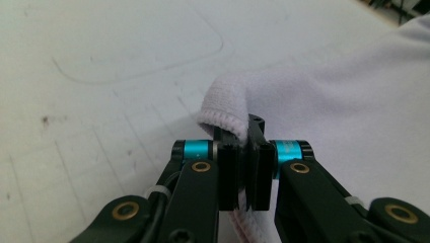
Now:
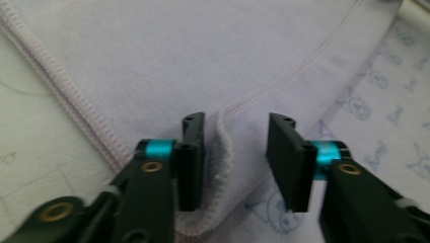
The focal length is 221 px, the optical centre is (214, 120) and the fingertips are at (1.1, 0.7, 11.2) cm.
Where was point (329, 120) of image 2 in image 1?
[308, 122]
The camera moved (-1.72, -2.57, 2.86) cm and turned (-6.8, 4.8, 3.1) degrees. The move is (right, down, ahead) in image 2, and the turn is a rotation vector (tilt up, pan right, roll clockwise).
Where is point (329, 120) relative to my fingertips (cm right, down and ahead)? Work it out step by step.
Same point in image 1: (308, 122)
Lens distortion: small
Without the rotation = (308, 122) rotated by (6.8, -4.8, -3.1) degrees = (287, 92)
Shift in x = 287 - 329 = -42 px
Pixels from centre = 287 - 214 = 73 px
Depth = (focal length * move right - pixels from centre * move ahead) / shift = (221 * (-1.72) - 73 * 2.86) / (-42) = (-380.12 - 208.78) / (-42) = -588.9 / (-42) = 14.0 cm
Right of the camera = (x - centre x) * depth / focal length = (329 - 214) * 14.0 / 221 = 7.3 cm
Down from the camera = (y - centre y) * depth / focal length = (120 - 120) * 14.0 / 221 = 0.0 cm
Offset = (right, down, depth) - fingertips = (7.3, 0.0, 14.0) - (1.1, 0.7, 11.2) = (6.2, -0.7, 2.8) cm
Between the fingers? no
